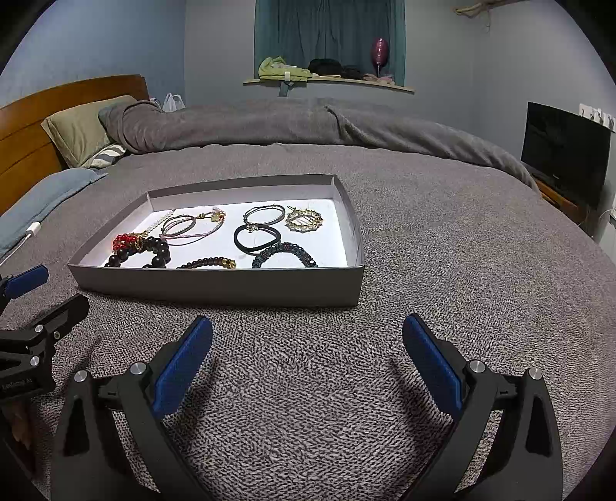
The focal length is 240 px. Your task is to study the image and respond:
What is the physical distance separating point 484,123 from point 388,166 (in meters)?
2.062

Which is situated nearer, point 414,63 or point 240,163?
point 240,163

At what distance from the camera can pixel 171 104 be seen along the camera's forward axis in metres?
1.523

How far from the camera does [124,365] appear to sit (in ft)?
0.369

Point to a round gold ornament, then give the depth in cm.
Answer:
(303, 220), 26.8 cm

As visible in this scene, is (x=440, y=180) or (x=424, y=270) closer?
(x=424, y=270)

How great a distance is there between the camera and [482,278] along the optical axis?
6.86 inches

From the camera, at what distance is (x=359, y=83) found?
1.763m

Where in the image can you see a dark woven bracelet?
[287, 254]

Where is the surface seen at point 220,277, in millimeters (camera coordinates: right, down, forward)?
(-56, 16, 150)

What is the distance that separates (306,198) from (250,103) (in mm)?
1130

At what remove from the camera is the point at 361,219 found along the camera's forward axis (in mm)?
271

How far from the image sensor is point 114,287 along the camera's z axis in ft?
0.530

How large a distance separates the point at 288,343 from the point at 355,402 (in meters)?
0.055

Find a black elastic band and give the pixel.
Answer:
[255, 239]

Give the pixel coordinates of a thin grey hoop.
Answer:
(264, 214)

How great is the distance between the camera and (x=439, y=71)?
151.5 cm

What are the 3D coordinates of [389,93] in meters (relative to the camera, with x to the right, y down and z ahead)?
(0.793, -1.510, 1.773)

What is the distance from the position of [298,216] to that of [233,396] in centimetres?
21.0

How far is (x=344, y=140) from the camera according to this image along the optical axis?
653mm
